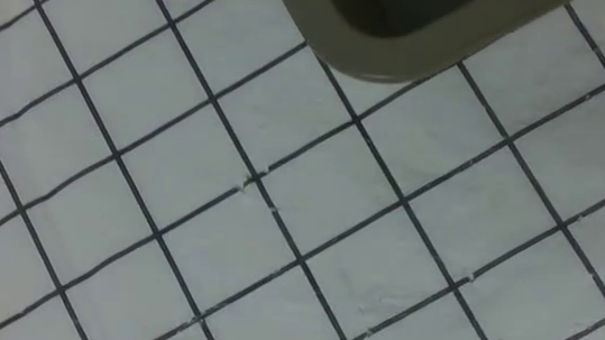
What's the depth to pixel [514, 210] (cm)? A rough figure will do. 40cm
How far away does pixel [558, 209] sit from the point where this was shot (cm)? A rough figure will do. 39cm
Depth estimate for pixel [566, 12], please. Use cm. A rough figure will do. 40cm
Q: distance between pixel [117, 185] and pixel [566, 12] (cm)? A rough figure will do. 20cm
